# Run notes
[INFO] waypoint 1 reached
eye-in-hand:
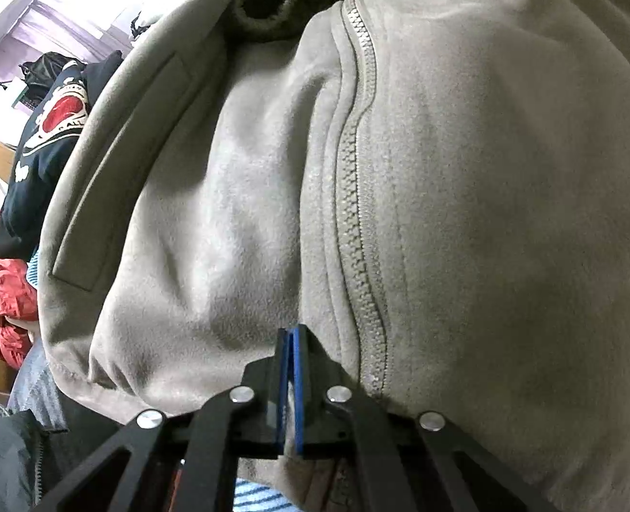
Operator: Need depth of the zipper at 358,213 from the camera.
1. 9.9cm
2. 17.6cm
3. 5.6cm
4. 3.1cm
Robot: 1. 9.9cm
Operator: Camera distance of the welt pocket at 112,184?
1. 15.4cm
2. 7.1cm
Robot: 1. 15.4cm
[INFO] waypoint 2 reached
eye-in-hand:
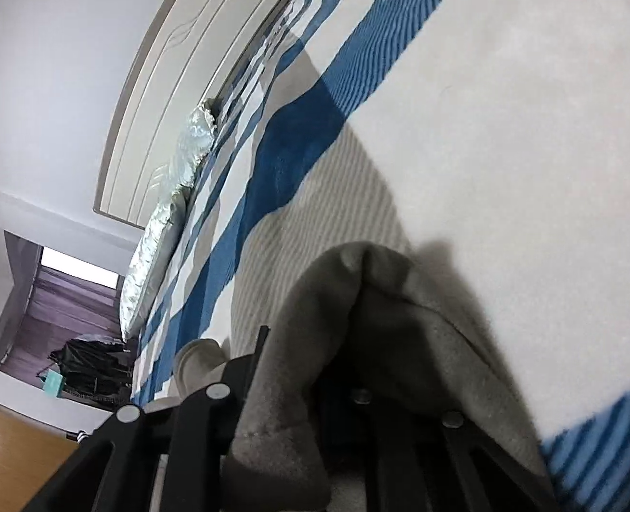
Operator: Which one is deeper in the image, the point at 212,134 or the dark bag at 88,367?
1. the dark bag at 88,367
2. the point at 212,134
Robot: 1. the dark bag at 88,367
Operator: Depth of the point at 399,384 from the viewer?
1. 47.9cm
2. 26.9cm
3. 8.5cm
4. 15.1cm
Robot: 3. 8.5cm
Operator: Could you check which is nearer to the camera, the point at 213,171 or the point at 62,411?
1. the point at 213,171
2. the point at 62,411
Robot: 1. the point at 213,171
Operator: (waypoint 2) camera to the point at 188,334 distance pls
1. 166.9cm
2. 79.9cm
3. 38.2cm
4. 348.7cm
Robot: 3. 38.2cm
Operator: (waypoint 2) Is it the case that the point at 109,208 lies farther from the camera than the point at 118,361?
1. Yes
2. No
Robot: 2. No
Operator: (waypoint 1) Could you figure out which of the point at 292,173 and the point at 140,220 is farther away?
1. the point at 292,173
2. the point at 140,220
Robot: 2. the point at 140,220
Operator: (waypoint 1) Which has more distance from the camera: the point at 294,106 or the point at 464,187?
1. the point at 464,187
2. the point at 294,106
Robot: 2. the point at 294,106
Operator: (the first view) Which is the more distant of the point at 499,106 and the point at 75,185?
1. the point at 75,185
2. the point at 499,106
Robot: 1. the point at 75,185
